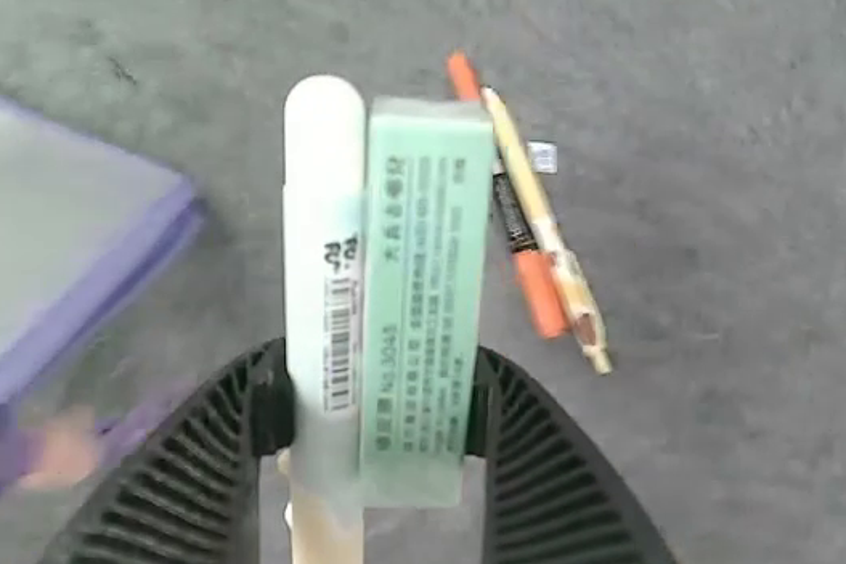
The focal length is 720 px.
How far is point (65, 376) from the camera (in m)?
0.307
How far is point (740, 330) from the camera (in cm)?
35.6
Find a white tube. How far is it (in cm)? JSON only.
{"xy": [326, 116], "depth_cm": 10.5}
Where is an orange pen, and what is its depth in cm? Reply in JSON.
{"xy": [528, 261], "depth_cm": 33.9}
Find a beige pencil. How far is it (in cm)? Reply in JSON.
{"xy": [580, 304], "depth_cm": 33.7}
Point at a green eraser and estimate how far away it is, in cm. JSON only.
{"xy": [429, 148], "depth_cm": 10.5}
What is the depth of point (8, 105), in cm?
32.3
